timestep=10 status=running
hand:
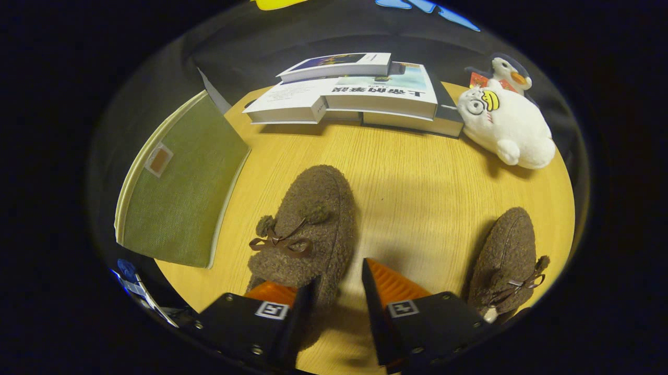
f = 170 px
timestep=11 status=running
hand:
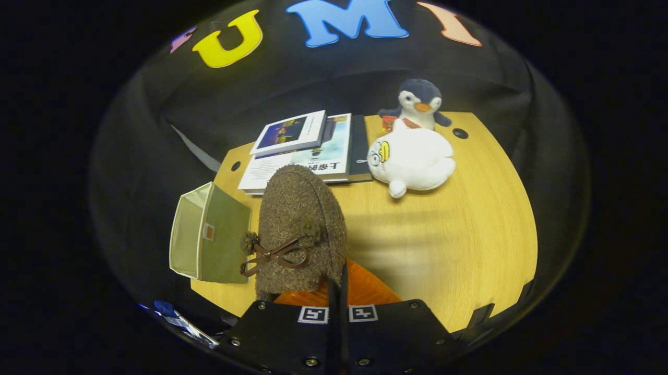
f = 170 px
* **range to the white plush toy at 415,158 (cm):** 31
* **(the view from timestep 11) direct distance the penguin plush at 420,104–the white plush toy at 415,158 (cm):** 14
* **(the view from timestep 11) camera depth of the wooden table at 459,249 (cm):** 28
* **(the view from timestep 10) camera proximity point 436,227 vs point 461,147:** point 436,227
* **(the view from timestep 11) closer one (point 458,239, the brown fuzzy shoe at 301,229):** brown fuzzy shoe at 301,229
